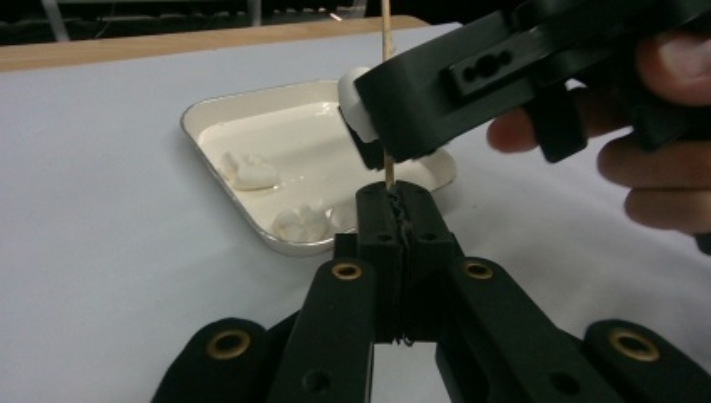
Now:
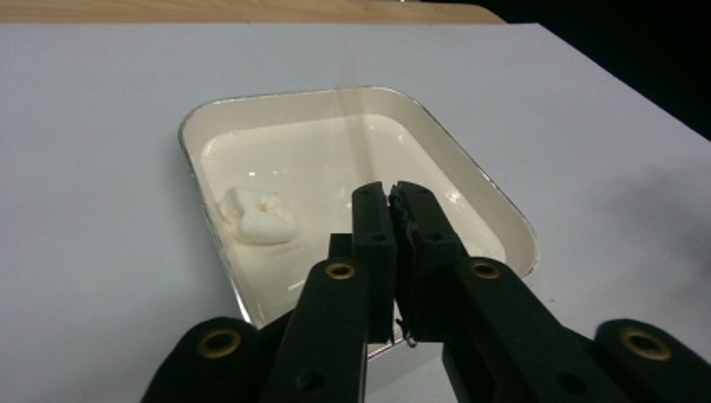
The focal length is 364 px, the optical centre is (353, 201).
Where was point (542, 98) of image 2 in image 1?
hidden
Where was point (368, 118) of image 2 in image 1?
[321, 104]
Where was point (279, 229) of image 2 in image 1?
[265, 175]
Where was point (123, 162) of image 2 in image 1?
[141, 151]
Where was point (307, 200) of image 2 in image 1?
[283, 161]
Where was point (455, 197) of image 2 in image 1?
hidden
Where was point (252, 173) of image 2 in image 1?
[239, 149]
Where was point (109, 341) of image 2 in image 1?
[161, 254]
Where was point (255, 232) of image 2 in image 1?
[249, 178]
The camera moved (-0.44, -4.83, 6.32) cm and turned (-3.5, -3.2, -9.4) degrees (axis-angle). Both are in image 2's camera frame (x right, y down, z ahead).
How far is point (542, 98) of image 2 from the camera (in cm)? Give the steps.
Match in image 1: hidden, so can't triangulate
Depth: about 34.0 cm
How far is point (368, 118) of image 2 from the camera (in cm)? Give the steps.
Match in image 1: (321, 104)
Lens distortion: small
With the camera's turn undone = (321, 104) rotated by (3.5, 3.2, 9.4) degrees = (359, 78)
Disparity in y = 78 - 118 = -40 px
Pixels from centre = 78 - 201 = -123 px
Depth = (focal length * move down - pixels from centre * move ahead) / disparity = (364 * (-4.83) - (-123) * 6.32) / (-40) = (-1758.12 - (-777.36)) / (-40) = -980.76 / (-40) = 24.5 cm
